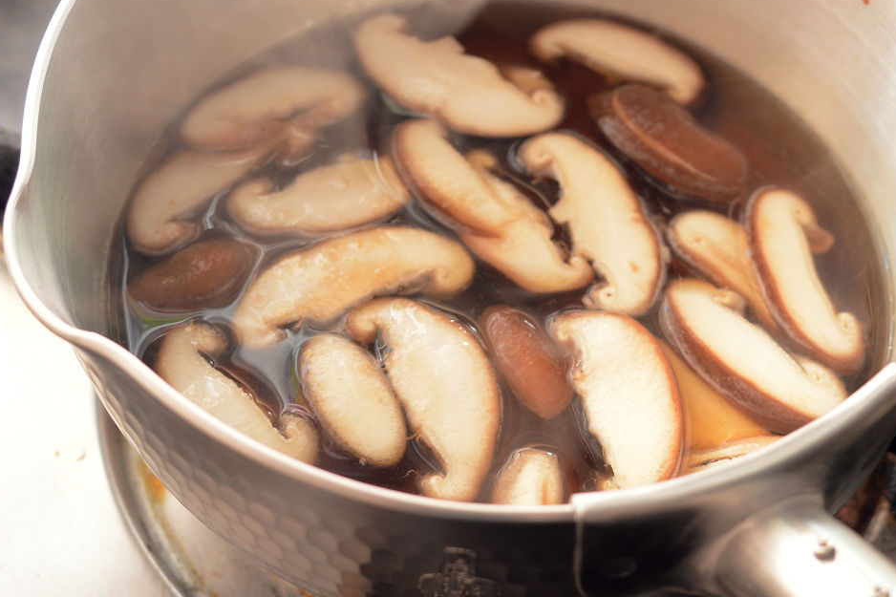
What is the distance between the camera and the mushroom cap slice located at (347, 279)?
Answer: 11.9in.
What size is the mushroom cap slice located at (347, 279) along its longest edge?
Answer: Around 1.9in long.
